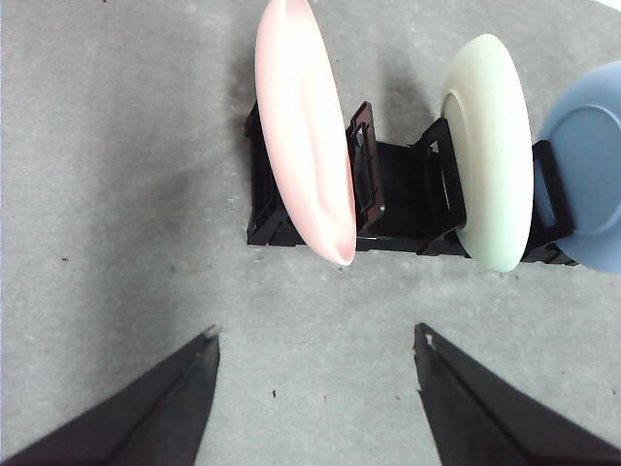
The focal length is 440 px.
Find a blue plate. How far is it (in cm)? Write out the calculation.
Location: (583, 123)
Endpoints: (580, 79), (580, 262)
Span in the image = 262 - 79 = 183 px
Physical span ≈ 17.5 cm
Depth = focal length × physical span / span in the image = 440 × 17.5 / 183 = 42.1 cm
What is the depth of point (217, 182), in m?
0.38
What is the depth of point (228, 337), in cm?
34.1
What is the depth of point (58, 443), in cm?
7.2
